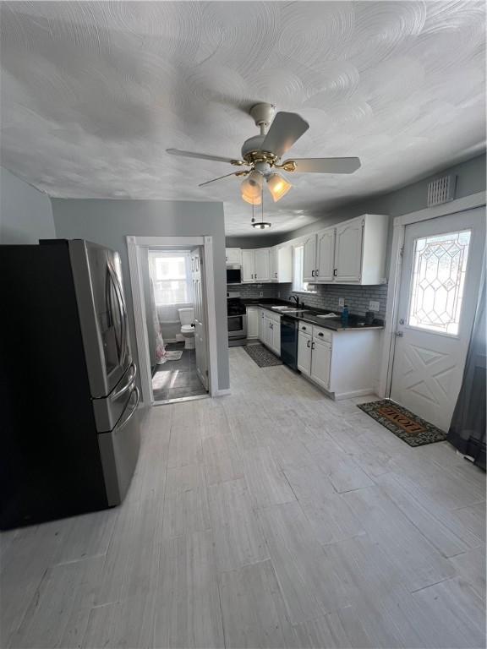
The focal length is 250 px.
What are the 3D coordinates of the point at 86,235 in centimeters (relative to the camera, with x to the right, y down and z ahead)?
(-174, -99, 275)

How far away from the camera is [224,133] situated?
1.57 metres

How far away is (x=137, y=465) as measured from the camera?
6.96 ft

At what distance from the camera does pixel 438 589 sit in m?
1.24

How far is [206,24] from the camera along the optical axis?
0.89 meters

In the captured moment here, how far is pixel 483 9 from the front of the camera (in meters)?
0.87

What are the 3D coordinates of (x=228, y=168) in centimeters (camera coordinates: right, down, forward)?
(-12, -131, 207)

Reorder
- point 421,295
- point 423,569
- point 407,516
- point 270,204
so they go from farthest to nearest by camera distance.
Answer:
point 270,204 > point 421,295 > point 407,516 > point 423,569

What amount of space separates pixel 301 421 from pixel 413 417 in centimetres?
120

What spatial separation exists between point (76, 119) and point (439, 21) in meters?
1.73

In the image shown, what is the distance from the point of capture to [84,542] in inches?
59.7

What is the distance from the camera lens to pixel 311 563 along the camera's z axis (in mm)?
1364

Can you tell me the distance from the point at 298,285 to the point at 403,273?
244cm

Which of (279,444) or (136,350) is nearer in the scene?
(279,444)

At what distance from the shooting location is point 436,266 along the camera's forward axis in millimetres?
2436

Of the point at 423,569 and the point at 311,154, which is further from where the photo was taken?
the point at 311,154

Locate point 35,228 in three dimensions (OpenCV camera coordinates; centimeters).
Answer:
(-201, -92, 238)

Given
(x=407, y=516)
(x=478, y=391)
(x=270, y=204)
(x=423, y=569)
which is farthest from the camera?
(x=270, y=204)

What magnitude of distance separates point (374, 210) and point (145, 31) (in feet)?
9.71

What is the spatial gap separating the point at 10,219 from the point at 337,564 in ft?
11.0

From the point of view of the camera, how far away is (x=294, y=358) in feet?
12.9

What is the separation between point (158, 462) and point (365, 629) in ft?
5.47

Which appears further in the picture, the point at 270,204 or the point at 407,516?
the point at 270,204
